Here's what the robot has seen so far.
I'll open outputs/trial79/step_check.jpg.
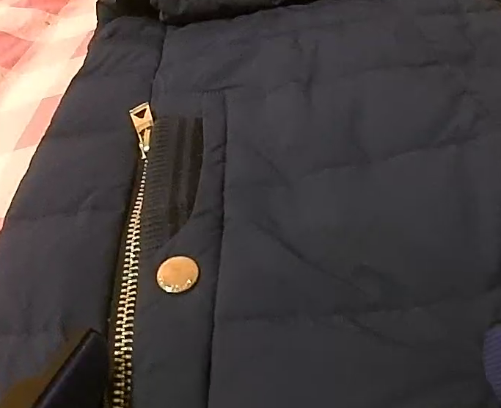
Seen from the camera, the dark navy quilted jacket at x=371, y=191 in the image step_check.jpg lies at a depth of 131 millimeters.
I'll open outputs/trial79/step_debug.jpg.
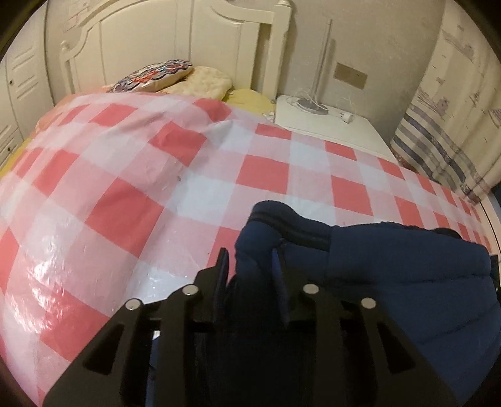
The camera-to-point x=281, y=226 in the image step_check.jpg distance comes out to 132 millimeters.
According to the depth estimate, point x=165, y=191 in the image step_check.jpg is 157 millimeters from the camera.
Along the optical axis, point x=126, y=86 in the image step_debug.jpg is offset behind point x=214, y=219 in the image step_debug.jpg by 326 millimeters.
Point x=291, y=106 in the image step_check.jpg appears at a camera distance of 172 millimeters.
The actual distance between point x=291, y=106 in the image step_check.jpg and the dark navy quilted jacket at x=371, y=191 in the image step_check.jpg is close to 57 millimeters.
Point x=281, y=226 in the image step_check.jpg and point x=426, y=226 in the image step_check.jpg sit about 42 millimeters from each other.
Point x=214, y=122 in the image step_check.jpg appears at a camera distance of 180 millimeters.
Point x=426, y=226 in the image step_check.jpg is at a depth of 117 millimeters.
